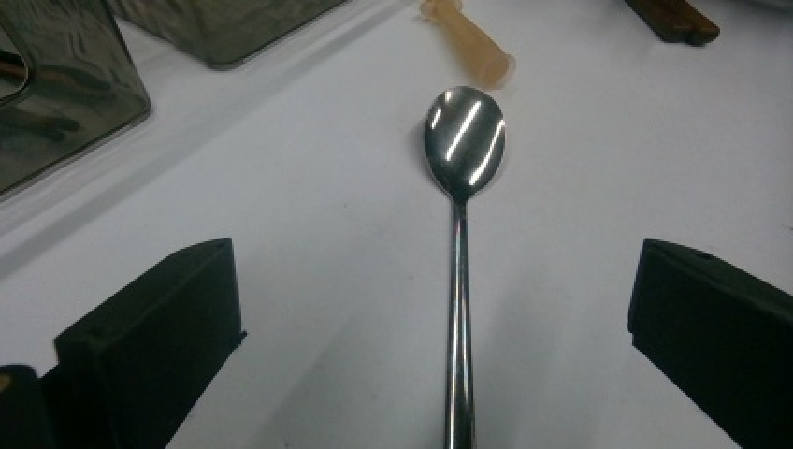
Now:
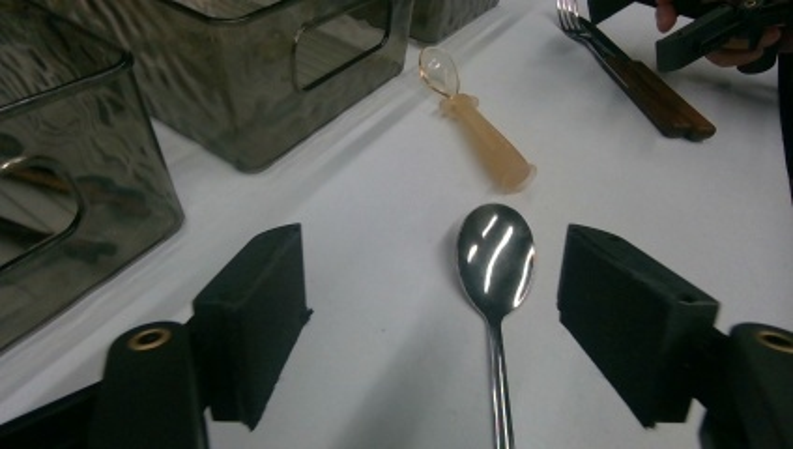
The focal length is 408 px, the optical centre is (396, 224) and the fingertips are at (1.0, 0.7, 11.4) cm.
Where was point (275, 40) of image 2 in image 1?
out of view
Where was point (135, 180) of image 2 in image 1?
[98, 69]
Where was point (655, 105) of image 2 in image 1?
[654, 8]
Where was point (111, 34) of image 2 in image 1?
out of view
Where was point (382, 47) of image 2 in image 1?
out of view
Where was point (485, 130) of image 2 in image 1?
[464, 26]
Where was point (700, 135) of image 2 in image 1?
[702, 38]
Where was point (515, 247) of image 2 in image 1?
[484, 118]
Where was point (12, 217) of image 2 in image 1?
out of view
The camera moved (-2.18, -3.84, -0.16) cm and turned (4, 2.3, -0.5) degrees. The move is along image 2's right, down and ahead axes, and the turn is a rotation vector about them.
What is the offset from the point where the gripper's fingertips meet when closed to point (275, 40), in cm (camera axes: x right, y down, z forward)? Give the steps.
Match in image 1: out of view, so can't triangulate
Depth by eye ≈ 17.1 cm
Right of the camera = (x − centre x) × depth / focal length = (275 − 396) × 17.1 / 408 = -5.1 cm
Down from the camera = (y − centre y) × depth / focal length = (40 − 224) × 17.1 / 408 = -7.7 cm
Offset = (right, down, depth) − fingertips = (-5.1, -7.7, 17.1) − (1.0, 0.7, 11.4) = (-6.1, -8.4, 5.7) cm
If I closed now, would that point be between the fingertips? no
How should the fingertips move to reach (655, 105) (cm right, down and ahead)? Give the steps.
Match in image 1: (654, 8)
Lens distortion: small
Corrected for the turn = (654, 8) rotated by (-4, -2.3, 0.5) degrees = (625, 50)
Parallax in y = 50 − 105 = -55 px
Pixels from centre = 50 − 224 = -174 px
Depth = (focal length × move down − pixels from centre × move ahead) / parallax = (408 × (-3.84) − (-174) × (-0.16)) / (-55) = (-1566.72 − 27.84) / (-55) = -1594.56 / (-55) = 29.0 cm
Right of the camera ≈ 18.6 cm
Down from the camera ≈ -8.6 cm
Offset = (right, down, depth) − fingertips = (18.6, -8.6, 29.0) − (1.0, 0.7, 11.4) = (17.6, -9.3, 17.6) cm
If I closed now, would that point be between the fingertips? no
